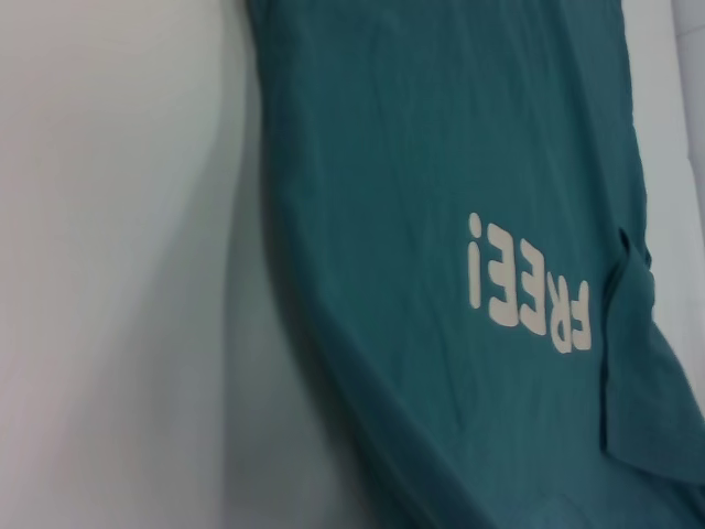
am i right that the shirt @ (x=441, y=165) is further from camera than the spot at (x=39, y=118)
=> yes
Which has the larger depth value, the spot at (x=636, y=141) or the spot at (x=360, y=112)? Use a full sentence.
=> Of the spot at (x=636, y=141) and the spot at (x=360, y=112), the more remote from the camera is the spot at (x=636, y=141).
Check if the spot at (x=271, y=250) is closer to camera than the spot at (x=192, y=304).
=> no
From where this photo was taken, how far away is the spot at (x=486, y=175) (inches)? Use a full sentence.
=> In camera coordinates, the spot at (x=486, y=175) has a depth of 14.2 inches.
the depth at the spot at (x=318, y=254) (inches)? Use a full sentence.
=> From the viewpoint of this photo, the spot at (x=318, y=254) is 9.3 inches away.
